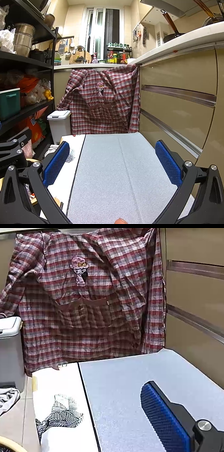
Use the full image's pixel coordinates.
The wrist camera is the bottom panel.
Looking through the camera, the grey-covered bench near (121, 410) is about 44.4 cm away.
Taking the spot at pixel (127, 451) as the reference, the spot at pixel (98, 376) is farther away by 22.8 cm.
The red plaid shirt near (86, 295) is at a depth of 99.5 cm.
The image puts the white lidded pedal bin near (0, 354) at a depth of 80.7 cm.
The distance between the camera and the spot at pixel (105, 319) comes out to 102.2 cm.
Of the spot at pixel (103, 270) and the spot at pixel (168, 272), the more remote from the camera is the spot at pixel (103, 270).
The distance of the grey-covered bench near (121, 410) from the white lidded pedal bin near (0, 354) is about 63.9 cm.
